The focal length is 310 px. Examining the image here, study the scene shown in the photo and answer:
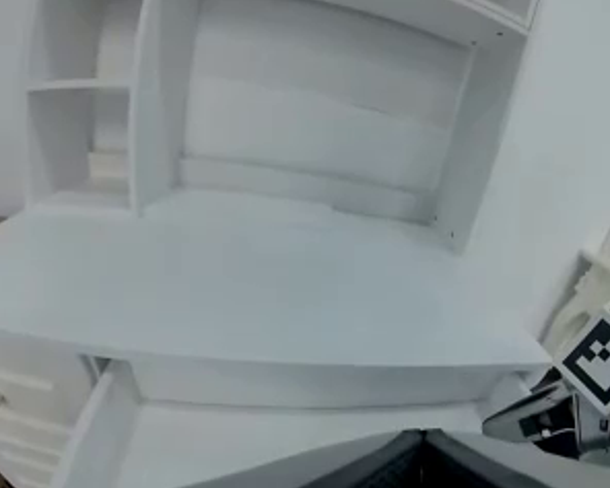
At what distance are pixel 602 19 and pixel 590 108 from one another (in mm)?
305

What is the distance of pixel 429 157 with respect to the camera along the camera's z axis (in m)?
0.805

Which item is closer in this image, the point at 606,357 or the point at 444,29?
the point at 606,357

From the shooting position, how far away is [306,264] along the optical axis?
53.0 cm

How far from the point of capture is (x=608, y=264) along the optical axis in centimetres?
78.2

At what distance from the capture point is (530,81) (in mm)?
697

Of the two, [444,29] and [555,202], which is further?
[555,202]

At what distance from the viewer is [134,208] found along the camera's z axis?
25.34 inches

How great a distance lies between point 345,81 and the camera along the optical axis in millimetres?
753

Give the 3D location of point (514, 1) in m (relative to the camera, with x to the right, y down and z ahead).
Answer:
(0.393, -0.550, 0.485)

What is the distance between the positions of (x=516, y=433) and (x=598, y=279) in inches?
42.43

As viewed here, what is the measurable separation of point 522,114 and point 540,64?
0.163 metres

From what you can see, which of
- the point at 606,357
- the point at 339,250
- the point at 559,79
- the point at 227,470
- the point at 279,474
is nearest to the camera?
the point at 279,474

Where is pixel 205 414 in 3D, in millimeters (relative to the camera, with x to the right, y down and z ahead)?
(-144, 219, 395)

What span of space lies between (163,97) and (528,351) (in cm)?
84.2

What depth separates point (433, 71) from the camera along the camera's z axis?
71.8 cm

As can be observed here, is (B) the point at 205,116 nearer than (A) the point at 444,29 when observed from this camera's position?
No

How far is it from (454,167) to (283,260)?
0.517 metres

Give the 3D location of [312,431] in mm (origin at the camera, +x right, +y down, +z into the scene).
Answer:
(-3, 245, 379)

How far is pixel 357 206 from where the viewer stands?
0.852 m

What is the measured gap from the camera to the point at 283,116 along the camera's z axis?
2.615 ft

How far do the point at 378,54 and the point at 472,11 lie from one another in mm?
283

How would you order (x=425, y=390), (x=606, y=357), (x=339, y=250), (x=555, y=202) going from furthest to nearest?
1. (x=555, y=202)
2. (x=339, y=250)
3. (x=425, y=390)
4. (x=606, y=357)
